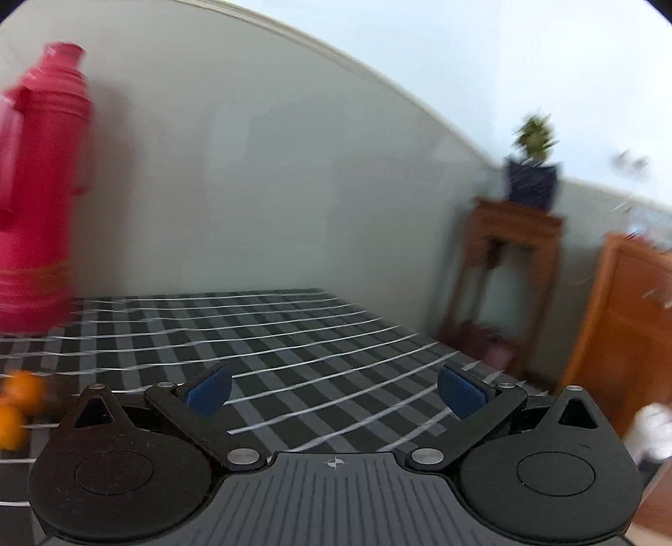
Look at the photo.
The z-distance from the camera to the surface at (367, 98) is 64.4 cm.
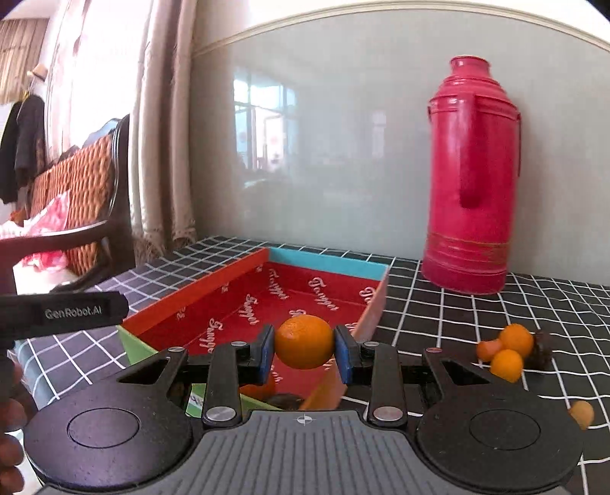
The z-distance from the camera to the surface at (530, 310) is 29.6 cm.
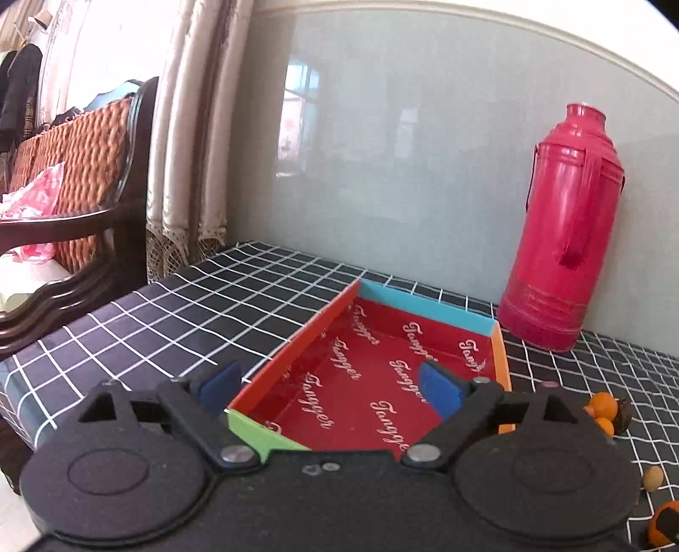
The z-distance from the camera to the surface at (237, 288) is 42.1 cm.
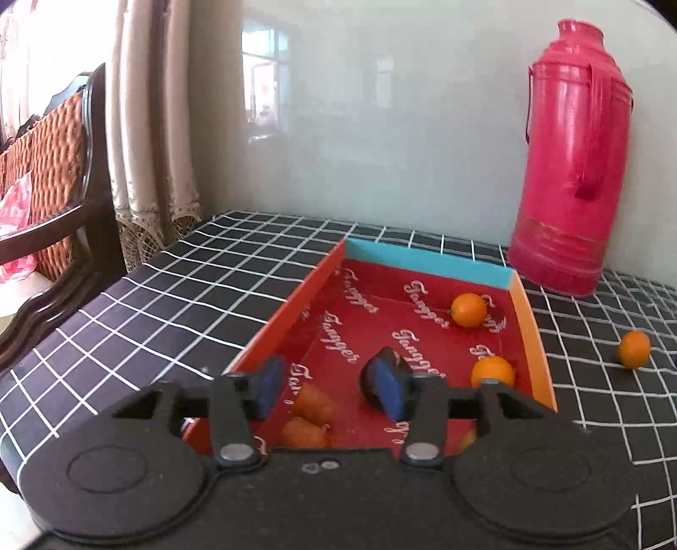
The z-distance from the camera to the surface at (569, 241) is 29.3 cm.
